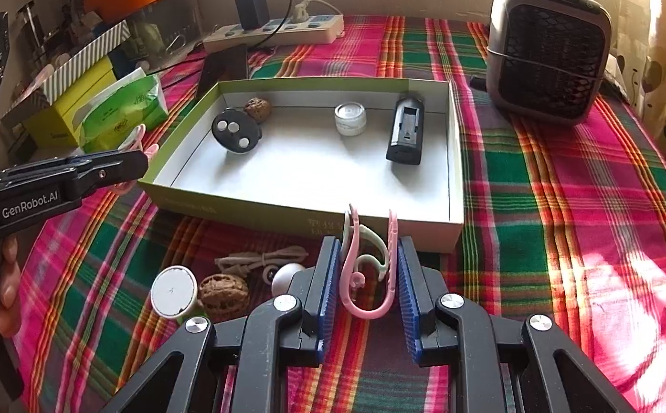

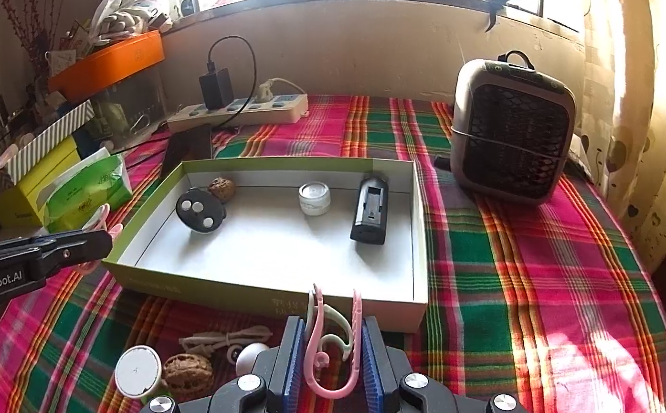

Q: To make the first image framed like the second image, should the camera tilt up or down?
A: Up.
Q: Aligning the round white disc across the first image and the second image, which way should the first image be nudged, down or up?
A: Down.
